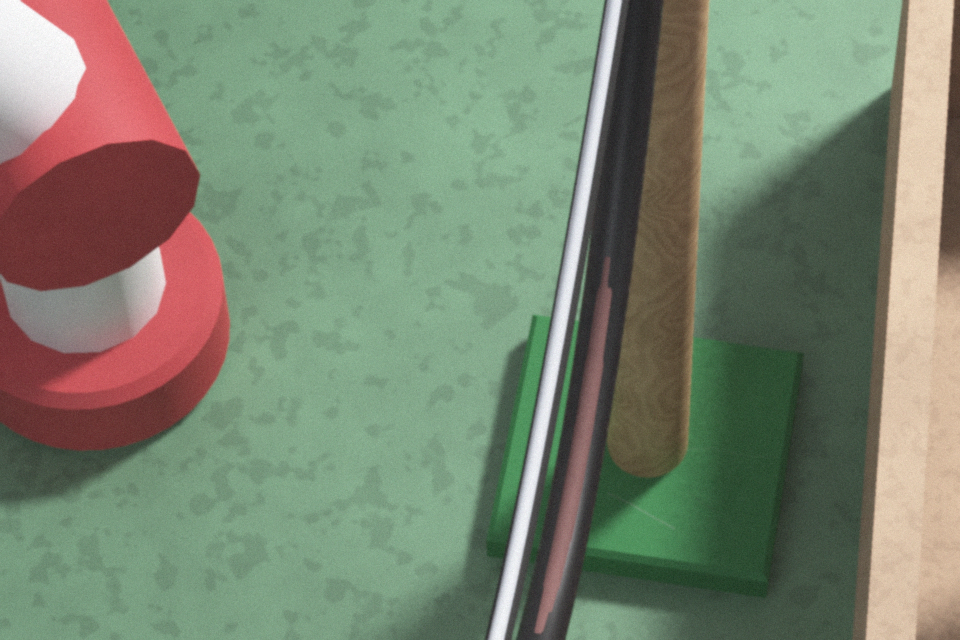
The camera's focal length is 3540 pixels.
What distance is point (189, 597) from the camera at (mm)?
1153
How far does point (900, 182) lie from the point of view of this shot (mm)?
1087
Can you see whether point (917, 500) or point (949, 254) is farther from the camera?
point (949, 254)
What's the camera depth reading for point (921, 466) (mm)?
1034
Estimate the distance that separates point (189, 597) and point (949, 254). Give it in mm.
285
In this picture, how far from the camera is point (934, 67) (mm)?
1110
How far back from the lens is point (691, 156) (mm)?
1005
